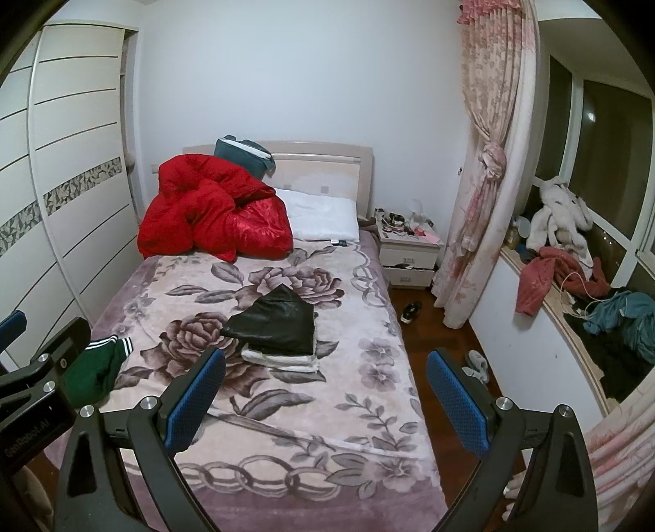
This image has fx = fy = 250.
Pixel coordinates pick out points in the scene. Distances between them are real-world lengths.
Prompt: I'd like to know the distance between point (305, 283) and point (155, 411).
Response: My estimate is 41.6 inches.

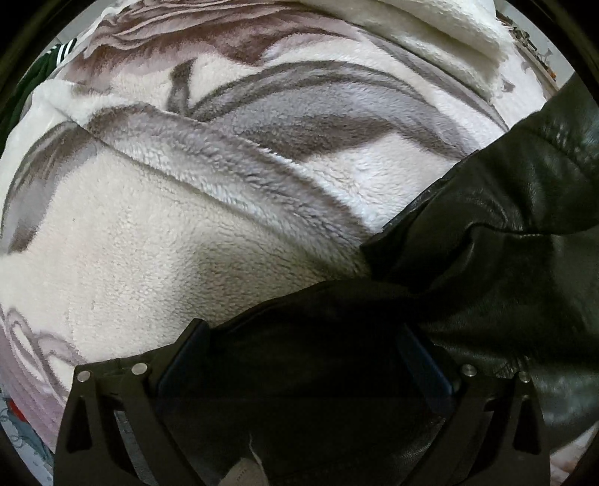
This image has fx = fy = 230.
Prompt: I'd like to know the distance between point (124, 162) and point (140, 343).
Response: My estimate is 4.4 inches.

